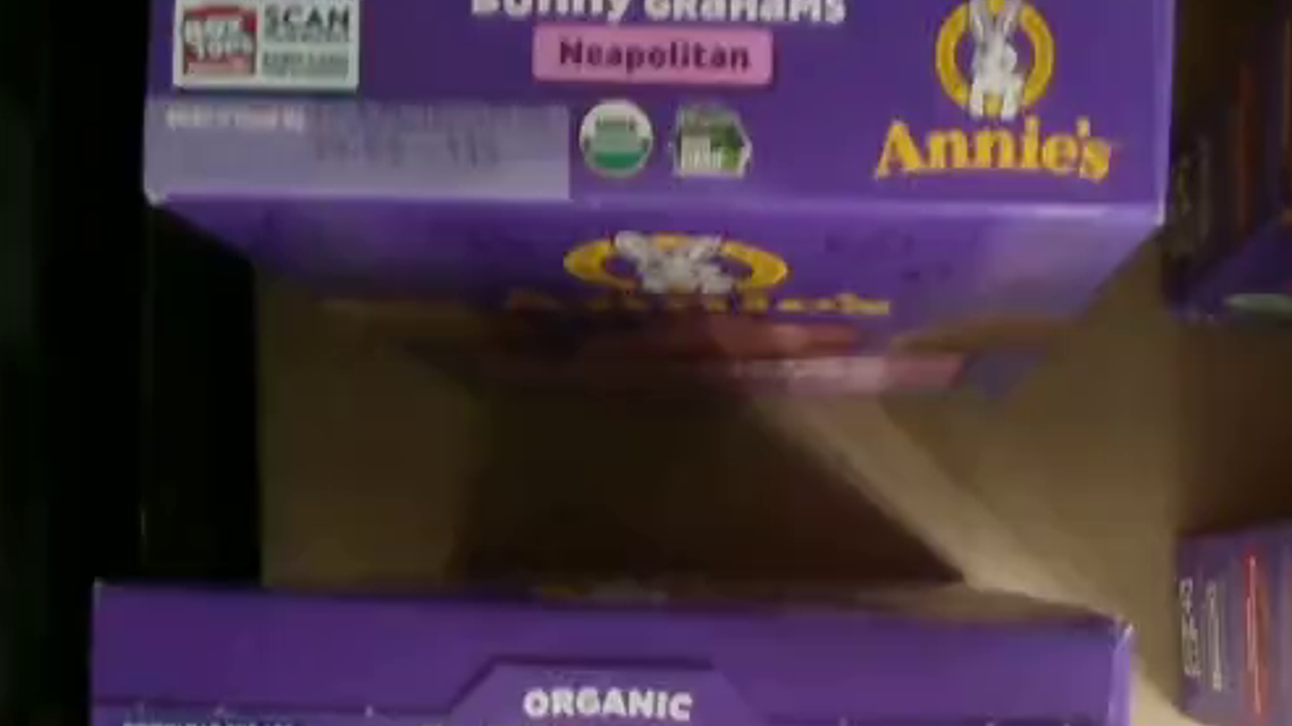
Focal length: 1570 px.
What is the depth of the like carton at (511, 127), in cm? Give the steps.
Real size ≈ 13.5 cm
Endpoints: (147, 120), (1164, 142)
Apparent size = √((1164 − 147)² + (142 − 120)²) = 1017 px
Depth = focal length × real size ÷ apparent size = 1570 × 13.5 ÷ 1017 = 20.8 cm
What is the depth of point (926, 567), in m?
0.409
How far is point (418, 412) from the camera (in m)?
0.414
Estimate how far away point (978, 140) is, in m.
0.211
